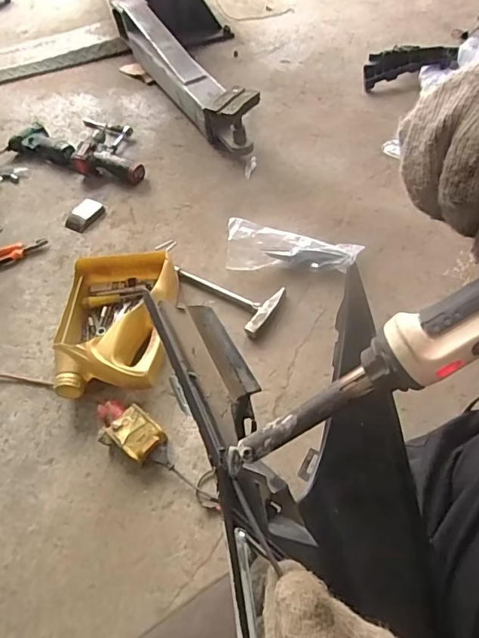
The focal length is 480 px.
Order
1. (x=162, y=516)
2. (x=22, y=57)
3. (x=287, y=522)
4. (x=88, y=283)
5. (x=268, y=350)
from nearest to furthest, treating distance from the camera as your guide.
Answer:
1. (x=287, y=522)
2. (x=162, y=516)
3. (x=268, y=350)
4. (x=88, y=283)
5. (x=22, y=57)

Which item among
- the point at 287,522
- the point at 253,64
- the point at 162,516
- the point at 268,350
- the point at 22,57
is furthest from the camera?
the point at 22,57

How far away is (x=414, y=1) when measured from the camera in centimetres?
183.1

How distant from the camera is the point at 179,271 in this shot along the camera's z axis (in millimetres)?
1066

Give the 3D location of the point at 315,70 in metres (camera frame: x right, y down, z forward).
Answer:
(0.261, -0.844, 1.552)

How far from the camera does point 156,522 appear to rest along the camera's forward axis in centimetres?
78.3

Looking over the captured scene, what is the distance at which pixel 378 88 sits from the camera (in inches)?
55.77

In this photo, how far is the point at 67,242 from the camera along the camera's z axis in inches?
46.86

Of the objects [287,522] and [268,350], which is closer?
[287,522]

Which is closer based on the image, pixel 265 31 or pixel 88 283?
pixel 88 283

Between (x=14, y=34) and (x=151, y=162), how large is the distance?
46.61 inches

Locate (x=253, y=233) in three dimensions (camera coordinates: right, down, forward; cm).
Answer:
(3.2, -18.8, 102.3)

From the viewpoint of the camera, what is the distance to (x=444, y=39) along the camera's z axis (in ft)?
5.032

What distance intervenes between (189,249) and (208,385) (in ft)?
2.891

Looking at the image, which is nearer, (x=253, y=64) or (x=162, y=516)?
(x=162, y=516)

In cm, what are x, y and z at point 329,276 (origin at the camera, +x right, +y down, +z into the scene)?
(19.7, -9.5, 101.9)

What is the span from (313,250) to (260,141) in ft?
1.589

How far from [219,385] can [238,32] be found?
6.142 feet

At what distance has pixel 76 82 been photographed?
1681mm

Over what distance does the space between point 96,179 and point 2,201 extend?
0.250 meters

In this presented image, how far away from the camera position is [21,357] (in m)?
1.008

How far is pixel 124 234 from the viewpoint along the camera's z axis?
3.883 ft

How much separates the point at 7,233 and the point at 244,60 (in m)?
0.987
